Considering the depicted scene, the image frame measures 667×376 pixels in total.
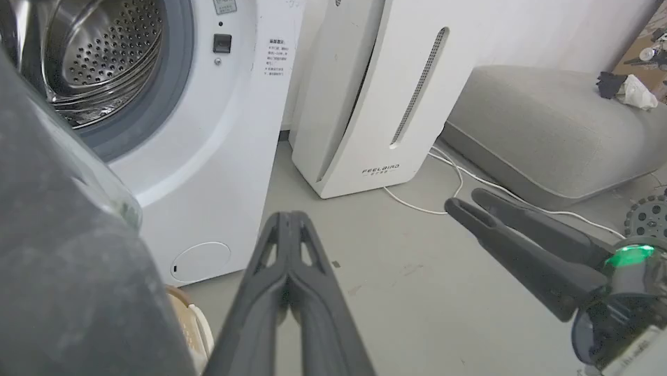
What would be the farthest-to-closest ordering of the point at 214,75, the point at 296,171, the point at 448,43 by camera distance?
the point at 296,171 > the point at 448,43 > the point at 214,75

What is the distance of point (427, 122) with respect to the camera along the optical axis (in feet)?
3.184

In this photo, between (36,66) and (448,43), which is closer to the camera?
(36,66)

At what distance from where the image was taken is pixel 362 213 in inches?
39.39

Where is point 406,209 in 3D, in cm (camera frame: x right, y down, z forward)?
(22.0, 6.6, 108.0)

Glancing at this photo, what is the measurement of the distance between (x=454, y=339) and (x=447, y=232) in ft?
1.178

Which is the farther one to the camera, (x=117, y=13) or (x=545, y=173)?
(x=545, y=173)

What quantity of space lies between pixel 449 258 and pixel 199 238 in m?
0.682

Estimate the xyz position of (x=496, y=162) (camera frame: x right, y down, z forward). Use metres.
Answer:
(0.593, -0.094, 1.322)

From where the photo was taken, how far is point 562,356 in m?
0.807

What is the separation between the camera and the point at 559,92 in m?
1.336

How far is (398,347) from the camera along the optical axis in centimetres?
69.7

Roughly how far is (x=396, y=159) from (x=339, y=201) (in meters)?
0.202

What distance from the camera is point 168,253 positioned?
1.820ft

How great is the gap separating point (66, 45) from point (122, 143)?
0.367m

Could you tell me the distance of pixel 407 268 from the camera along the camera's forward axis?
88.4 centimetres

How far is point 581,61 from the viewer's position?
1718mm

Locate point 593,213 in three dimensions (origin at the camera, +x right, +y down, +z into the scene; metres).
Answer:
(0.981, 0.096, 1.368)

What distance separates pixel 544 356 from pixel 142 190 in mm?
898

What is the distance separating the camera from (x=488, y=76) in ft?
4.282

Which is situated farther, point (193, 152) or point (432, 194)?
point (432, 194)

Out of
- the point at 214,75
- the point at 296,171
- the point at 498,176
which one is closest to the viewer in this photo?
the point at 214,75

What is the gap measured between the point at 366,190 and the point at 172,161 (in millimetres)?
703
